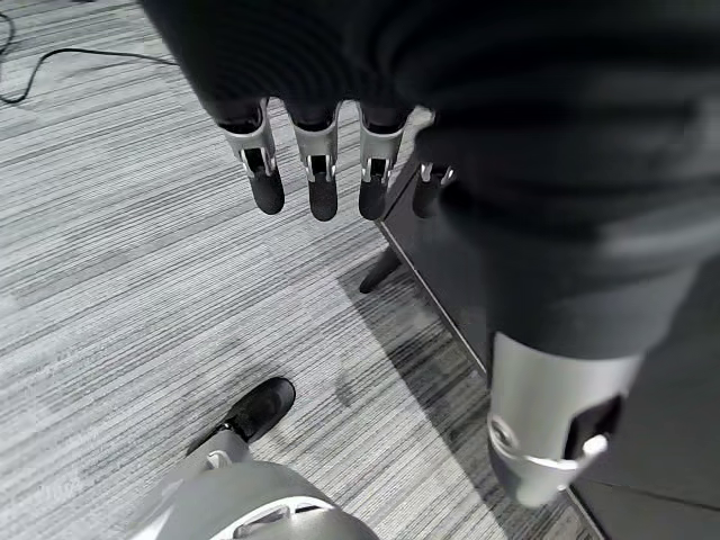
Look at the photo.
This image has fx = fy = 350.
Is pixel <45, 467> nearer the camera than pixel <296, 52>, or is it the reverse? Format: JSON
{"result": "pixel <296, 52>"}
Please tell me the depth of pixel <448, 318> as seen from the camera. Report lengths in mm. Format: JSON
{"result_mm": 511}
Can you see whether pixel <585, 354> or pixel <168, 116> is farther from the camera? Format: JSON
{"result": "pixel <168, 116>"}
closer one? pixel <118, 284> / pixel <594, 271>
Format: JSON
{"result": "pixel <594, 271>"}
